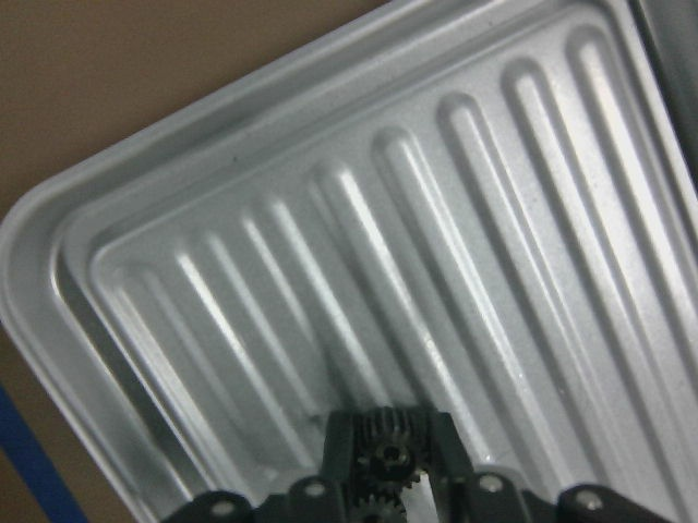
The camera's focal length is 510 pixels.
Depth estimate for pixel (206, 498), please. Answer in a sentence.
Pixel (206, 498) lies at roughly 10.8 centimeters from the camera.
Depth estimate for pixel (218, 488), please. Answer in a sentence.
Pixel (218, 488) lies at roughly 15.8 centimeters from the camera.
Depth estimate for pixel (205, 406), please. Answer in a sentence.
Pixel (205, 406) lies at roughly 15.1 centimeters from the camera.
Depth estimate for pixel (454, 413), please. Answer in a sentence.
Pixel (454, 413) lies at roughly 16.0 centimeters from the camera.
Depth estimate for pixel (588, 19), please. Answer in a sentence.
Pixel (588, 19) lies at roughly 14.2 centimeters from the camera.
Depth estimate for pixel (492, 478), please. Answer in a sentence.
Pixel (492, 478) lies at roughly 11.4 centimeters from the camera.
